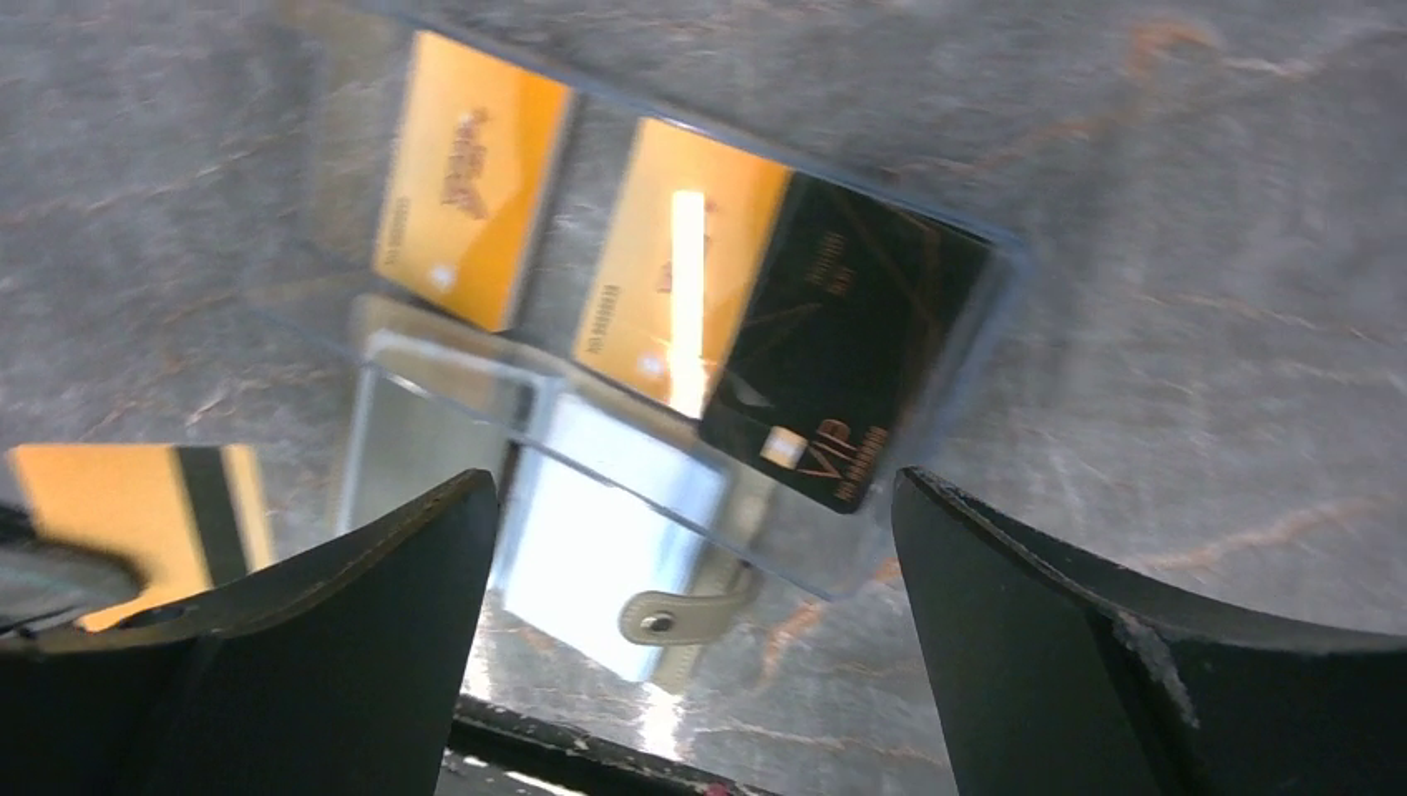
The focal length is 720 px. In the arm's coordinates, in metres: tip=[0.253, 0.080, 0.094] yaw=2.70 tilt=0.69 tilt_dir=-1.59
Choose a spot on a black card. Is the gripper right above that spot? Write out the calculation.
Black card: at (847, 349)
Where the gripper would land: (773, 397)
Offset right in the picture ≈ 0.021 m
Offset up in the picture ≈ 0.017 m
Picture right, in the arm's axes = (cos(yaw), sin(yaw)) = (cos(2.70), sin(2.70)) = (-0.904, 0.427)
Picture up, in the arm's axes = (-sin(yaw), cos(yaw)) = (-0.427, -0.904)
Move = offset right × picture right + offset up × picture up = 0.021 × (-0.904, 0.427) + 0.017 × (-0.427, -0.904) = (-0.026, -0.006) m
New position = tip + move = (0.253, 0.080) + (-0.026, -0.006) = (0.227, 0.074) m
Distance to move = √((-0.026)² + (-0.006)²) = 0.027 m
Lined up (within 0.02 m)? 0.027 ≥ 0.02, so no
